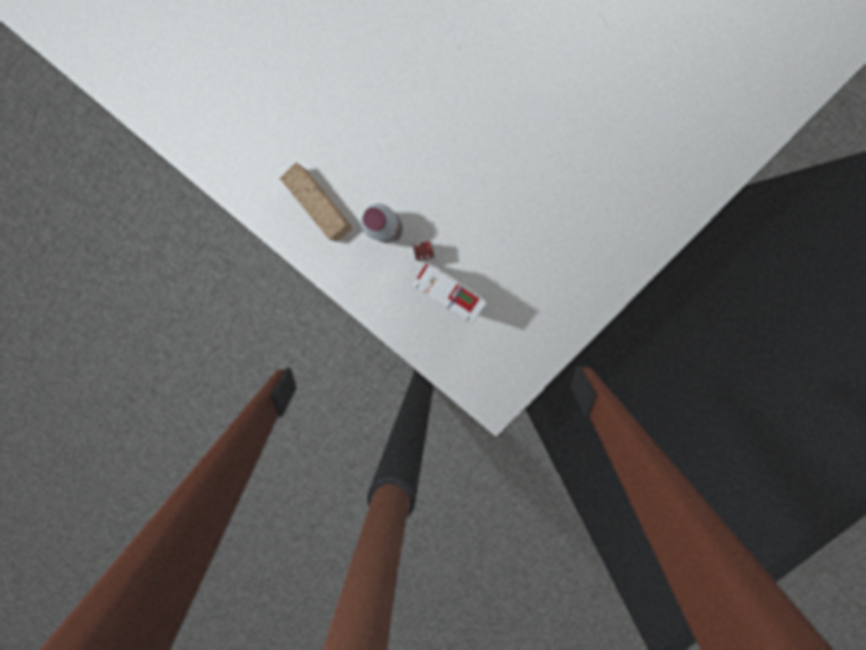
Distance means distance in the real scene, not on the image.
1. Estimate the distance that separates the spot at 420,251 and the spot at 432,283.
7.5cm
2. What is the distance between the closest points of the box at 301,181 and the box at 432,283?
13.8cm
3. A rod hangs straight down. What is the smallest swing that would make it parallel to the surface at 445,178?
90 degrees
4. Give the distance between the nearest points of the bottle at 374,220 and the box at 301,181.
3.1cm
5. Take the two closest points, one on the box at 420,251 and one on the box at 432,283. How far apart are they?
0.9cm
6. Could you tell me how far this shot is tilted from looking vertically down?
10 degrees
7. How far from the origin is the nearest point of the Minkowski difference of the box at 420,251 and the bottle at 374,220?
3.0cm
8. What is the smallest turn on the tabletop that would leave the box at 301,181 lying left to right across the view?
52 degrees
